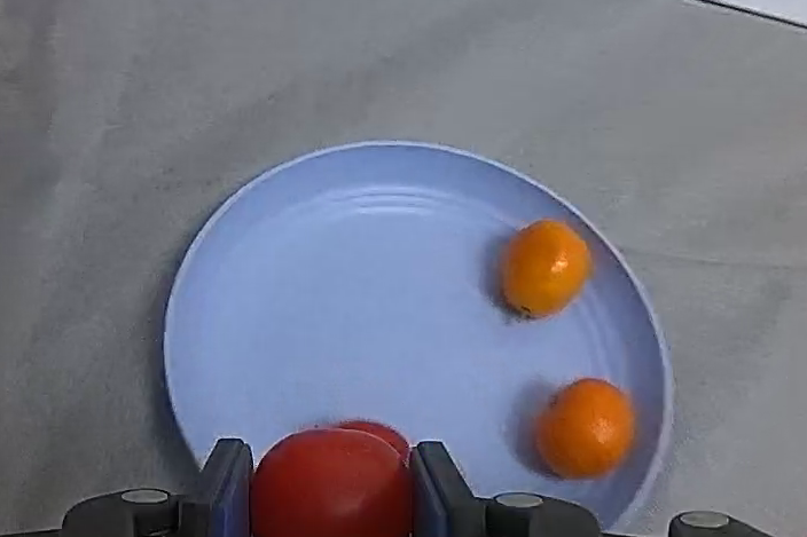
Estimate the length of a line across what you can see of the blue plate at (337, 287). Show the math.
Physical span ≈ 19.8 cm
Opposite edges: (175, 279), (668, 361)
Apparent span = sqrt((668 - 175)^2 + (361 - 279)^2) = 500 px
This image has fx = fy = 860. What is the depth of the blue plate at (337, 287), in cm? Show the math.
Depth = focal length * physical span / apparent span = 860 * 19.8 / 500 = 34.1 cm
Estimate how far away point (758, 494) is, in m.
0.318
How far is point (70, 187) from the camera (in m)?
0.363
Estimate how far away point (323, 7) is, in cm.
45.1
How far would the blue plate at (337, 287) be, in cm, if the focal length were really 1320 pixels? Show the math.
Depth = focal length * physical span / apparent span = 1320 * 19.8 / 500 = 52.3 cm
